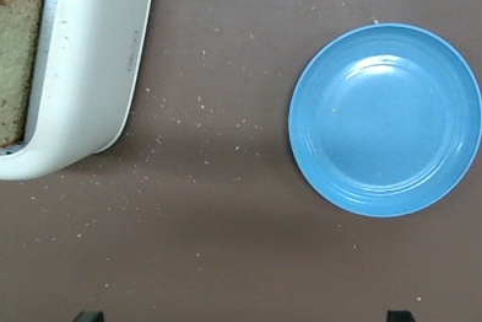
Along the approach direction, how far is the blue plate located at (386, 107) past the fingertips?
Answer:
The blue plate located at (386, 107): 34 centimetres.
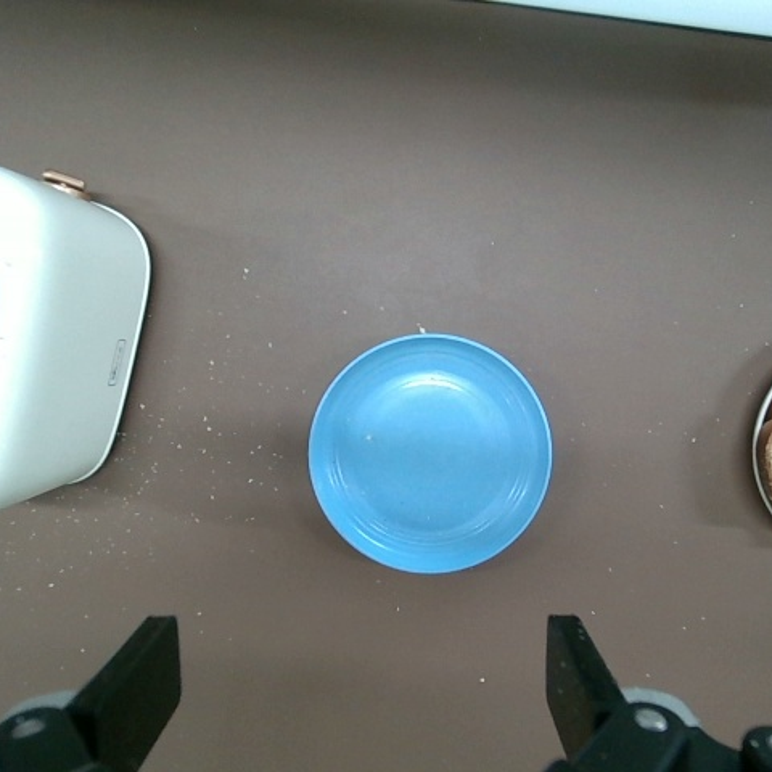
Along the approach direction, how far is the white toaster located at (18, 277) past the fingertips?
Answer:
The white toaster located at (18, 277): 20 centimetres.
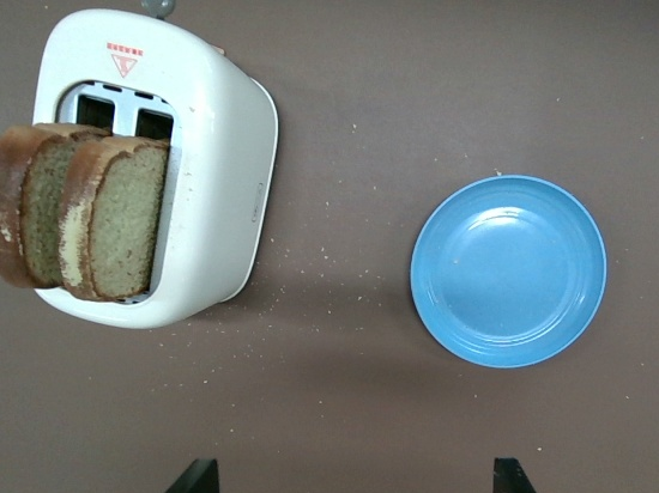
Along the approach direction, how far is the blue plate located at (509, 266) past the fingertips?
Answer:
The blue plate located at (509, 266): 33 centimetres.
